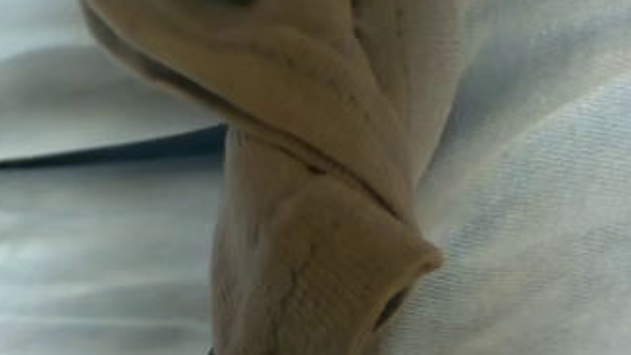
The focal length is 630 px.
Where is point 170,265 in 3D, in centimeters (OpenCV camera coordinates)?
(-3.4, 2.0, 14.6)

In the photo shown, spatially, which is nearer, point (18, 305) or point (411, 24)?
point (411, 24)

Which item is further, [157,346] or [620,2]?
[157,346]

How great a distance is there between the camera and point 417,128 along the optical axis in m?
0.138

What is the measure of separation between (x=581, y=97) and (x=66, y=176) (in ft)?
0.384

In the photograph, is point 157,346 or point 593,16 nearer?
point 593,16

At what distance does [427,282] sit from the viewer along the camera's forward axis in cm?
15.9

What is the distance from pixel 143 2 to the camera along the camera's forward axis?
0.391ft

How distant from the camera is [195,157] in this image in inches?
5.55

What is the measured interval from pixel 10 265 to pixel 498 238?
0.381 feet

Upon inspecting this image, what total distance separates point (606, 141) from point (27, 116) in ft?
0.425

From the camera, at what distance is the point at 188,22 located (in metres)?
0.120

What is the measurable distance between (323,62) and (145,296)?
0.072 m

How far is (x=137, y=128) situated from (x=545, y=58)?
0.090 m

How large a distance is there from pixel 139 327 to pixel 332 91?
0.078 m

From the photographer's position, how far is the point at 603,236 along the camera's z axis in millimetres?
154

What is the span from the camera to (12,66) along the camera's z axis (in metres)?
0.131

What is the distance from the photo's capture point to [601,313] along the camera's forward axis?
163mm

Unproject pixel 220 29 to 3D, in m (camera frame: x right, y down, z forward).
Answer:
(-0.019, -0.029, 0.120)

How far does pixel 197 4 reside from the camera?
0.406 feet

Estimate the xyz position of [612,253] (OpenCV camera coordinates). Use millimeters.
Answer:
(71, 18, 156)
